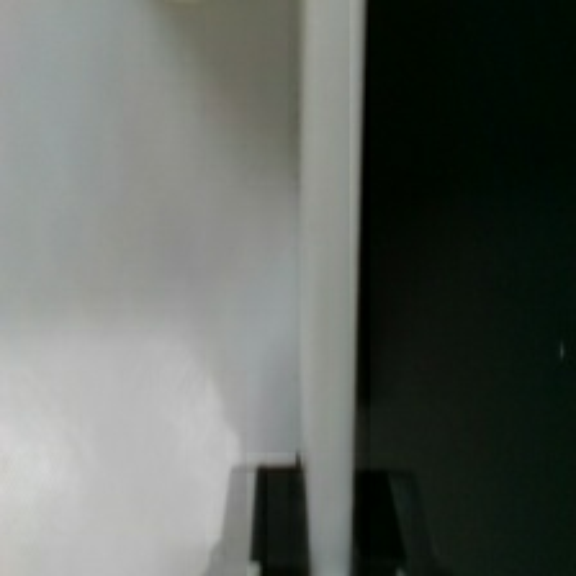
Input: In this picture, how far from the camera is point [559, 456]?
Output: 10.5 centimeters
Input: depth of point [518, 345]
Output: 9.8 centimeters
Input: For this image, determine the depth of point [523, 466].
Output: 10.5 centimeters
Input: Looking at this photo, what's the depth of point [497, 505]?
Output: 10.7 centimeters
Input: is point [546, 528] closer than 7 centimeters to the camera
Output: no
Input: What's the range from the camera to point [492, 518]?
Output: 10.7 centimeters
